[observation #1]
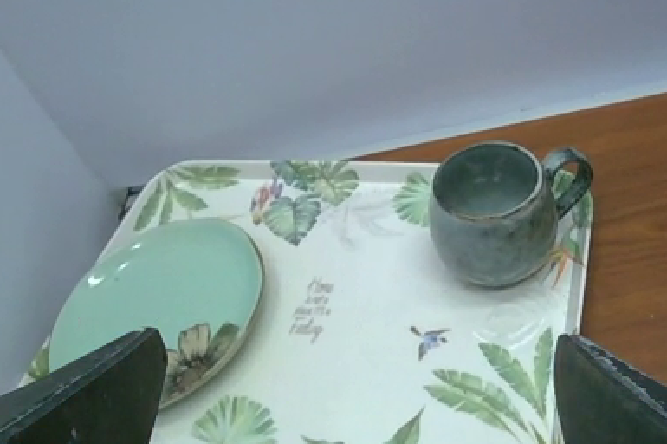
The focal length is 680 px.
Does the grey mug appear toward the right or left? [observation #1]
right
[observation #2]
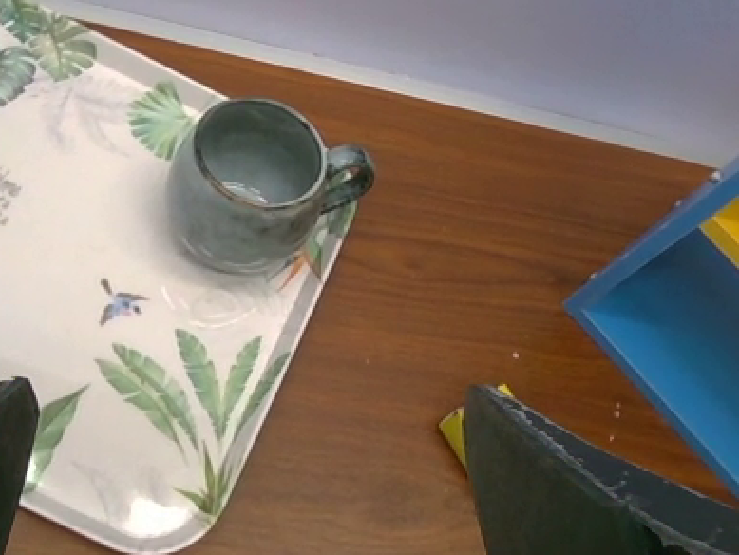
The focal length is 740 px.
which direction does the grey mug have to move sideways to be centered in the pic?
right
